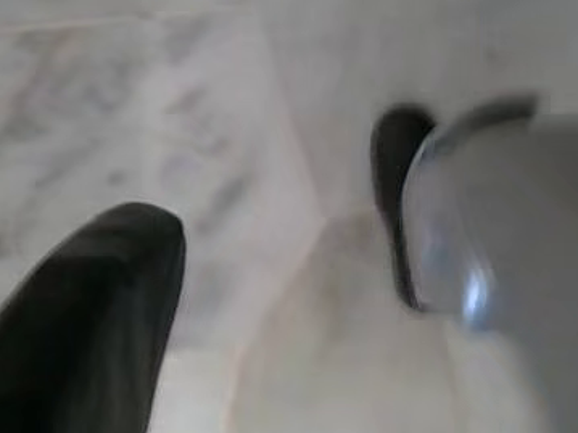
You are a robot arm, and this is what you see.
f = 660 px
The depth of the spot at (388,412) is 25.1 in.
Weighing the spot at (136,292) against the spot at (227,181) for camera distance, the nearer is the spot at (136,292).
The vector from the spot at (148,121) to the spot at (136,292) has a length of 22.1 in.
The spot at (148,121) has a depth from the camera of 24.4 in.
The spot at (218,20) sits 23.7 in from the camera.
Relative to the camera, the spot at (478,7) sits at a depth of 22.8 in.
The spot at (472,300) appears at a camera distance of 7.5 in.
